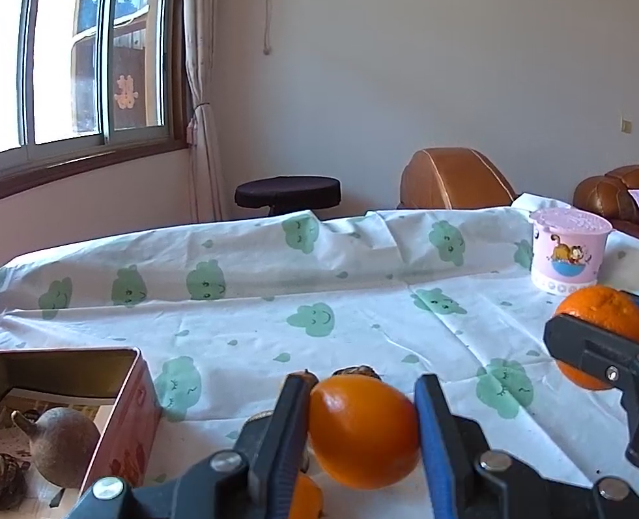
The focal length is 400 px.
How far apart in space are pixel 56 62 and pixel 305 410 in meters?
1.850

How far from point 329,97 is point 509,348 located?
7.809ft

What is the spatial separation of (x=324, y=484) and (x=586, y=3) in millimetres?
3118

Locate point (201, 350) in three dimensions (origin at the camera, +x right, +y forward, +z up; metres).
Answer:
(-0.101, 0.321, -0.075)

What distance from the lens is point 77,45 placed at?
1.374m

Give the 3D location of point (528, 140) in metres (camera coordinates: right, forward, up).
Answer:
(1.348, 2.276, 0.809)

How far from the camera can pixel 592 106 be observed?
2.104 meters

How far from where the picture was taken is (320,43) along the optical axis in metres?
2.295

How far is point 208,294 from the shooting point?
0.419 meters

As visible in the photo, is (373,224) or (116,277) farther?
(373,224)

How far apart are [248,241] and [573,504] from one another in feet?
1.385

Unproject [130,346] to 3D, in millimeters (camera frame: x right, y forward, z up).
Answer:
(-172, 325, -75)

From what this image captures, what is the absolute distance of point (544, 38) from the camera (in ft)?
6.647

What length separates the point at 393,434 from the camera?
100 mm

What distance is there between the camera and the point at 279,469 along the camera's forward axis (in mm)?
77

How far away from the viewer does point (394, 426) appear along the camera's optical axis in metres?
0.101

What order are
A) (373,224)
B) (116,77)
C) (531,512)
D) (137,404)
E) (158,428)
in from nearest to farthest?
1. (531,512)
2. (137,404)
3. (158,428)
4. (373,224)
5. (116,77)

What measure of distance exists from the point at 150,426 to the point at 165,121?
2.280 metres

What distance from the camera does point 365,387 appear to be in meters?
0.112

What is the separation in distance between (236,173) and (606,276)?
246.3 centimetres

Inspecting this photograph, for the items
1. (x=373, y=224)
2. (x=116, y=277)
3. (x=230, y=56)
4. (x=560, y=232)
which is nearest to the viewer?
(x=560, y=232)

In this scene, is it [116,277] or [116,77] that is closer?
[116,277]

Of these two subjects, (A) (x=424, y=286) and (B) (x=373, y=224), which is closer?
(A) (x=424, y=286)
